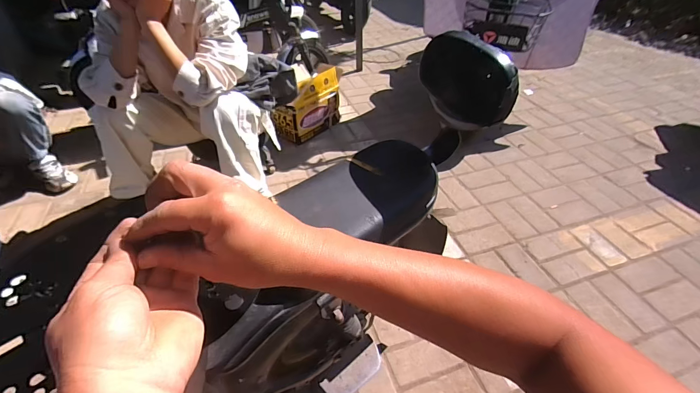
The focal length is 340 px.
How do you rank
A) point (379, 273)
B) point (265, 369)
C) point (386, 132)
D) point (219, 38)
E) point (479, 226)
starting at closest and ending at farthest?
1. point (379, 273)
2. point (265, 369)
3. point (219, 38)
4. point (479, 226)
5. point (386, 132)

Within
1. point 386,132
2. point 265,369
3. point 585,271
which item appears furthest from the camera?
point 386,132

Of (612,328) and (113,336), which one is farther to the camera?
(612,328)

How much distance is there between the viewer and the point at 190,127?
1188mm

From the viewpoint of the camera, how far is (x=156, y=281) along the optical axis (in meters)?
0.257

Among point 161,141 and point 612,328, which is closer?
point 612,328

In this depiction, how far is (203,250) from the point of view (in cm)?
24.2

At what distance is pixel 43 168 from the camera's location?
1337 millimetres

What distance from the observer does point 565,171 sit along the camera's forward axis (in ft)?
4.631

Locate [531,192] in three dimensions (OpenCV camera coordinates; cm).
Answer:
(70.8, -1.7, 134.3)

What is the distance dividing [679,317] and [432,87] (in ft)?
3.283

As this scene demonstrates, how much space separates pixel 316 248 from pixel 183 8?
96.9 centimetres

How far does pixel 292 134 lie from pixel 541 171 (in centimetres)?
108.3

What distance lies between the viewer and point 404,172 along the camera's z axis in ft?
1.764

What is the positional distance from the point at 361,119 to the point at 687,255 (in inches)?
53.74

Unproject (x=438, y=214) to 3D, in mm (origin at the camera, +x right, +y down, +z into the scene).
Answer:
(169, 34, 658)

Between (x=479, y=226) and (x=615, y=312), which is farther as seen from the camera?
(x=479, y=226)

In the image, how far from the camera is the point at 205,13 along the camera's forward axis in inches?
36.11

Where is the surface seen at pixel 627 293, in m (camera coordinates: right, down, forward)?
(0.809, 0.282, 1.003)

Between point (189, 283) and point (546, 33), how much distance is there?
186.6cm

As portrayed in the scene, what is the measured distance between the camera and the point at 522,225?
1.209 m

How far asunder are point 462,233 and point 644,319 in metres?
0.536

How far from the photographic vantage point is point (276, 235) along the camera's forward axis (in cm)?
24.1
